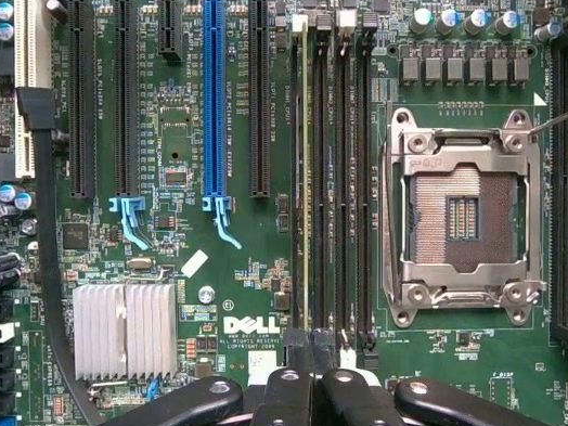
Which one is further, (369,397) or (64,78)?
(64,78)

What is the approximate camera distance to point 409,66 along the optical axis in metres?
0.195

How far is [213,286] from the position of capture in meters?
0.202

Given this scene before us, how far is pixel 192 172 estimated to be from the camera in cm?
20.0

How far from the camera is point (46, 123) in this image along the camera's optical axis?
0.179 metres

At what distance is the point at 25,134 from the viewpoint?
0.601 ft

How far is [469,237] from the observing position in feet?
0.660

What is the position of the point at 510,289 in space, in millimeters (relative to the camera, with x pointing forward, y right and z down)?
(198, 105, 36)

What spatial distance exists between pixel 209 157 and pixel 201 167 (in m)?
0.011

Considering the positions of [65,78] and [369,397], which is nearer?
[369,397]

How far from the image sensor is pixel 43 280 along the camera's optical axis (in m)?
0.193

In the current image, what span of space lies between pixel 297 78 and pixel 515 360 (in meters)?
0.171

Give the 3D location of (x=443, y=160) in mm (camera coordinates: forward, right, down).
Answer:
(197, 74, -24)

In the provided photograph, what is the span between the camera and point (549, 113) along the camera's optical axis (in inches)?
7.99

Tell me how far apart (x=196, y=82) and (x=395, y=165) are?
101mm

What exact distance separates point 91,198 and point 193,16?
0.098 m

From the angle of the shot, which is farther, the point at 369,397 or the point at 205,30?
the point at 205,30
